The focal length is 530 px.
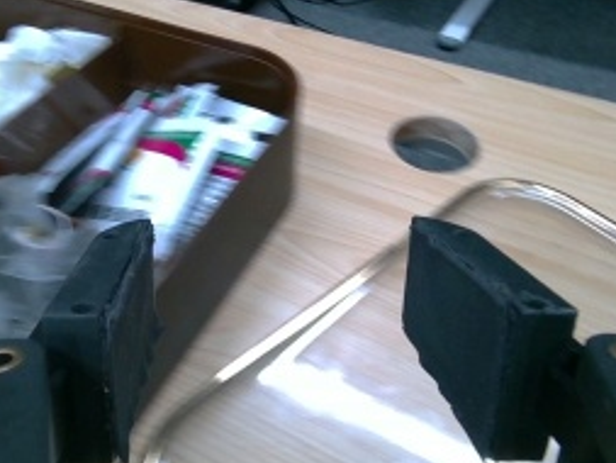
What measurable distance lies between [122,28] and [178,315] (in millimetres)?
178

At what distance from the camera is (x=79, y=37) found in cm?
29.4

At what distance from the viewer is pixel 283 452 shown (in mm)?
201

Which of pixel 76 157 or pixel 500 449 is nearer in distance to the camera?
pixel 500 449

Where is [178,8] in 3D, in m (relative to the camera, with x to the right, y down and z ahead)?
(-0.104, -0.181, 0.414)

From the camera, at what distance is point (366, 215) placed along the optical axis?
28.0cm

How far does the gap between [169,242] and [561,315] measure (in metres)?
0.158

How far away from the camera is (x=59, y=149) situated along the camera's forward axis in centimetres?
27.4

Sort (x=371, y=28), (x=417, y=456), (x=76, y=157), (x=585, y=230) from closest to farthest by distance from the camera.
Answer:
(x=417, y=456)
(x=76, y=157)
(x=585, y=230)
(x=371, y=28)

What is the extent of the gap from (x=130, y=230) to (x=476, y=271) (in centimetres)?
5.7

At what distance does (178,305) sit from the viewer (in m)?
0.195

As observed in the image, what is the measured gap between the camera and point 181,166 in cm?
22.4

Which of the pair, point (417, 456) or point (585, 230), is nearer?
point (417, 456)

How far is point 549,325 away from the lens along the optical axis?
73mm

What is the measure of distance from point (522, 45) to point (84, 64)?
5.158ft

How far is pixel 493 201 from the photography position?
0.953 feet

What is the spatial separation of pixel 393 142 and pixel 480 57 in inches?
53.79

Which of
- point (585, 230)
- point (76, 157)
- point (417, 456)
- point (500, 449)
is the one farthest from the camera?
point (585, 230)

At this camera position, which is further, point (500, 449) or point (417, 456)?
point (417, 456)

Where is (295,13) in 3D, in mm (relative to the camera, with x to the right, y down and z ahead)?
(-42, -698, 1686)

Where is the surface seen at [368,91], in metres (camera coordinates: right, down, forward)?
(0.038, -0.091, 0.349)

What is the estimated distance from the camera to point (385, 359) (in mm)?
229

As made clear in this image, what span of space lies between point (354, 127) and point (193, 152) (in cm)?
12.8
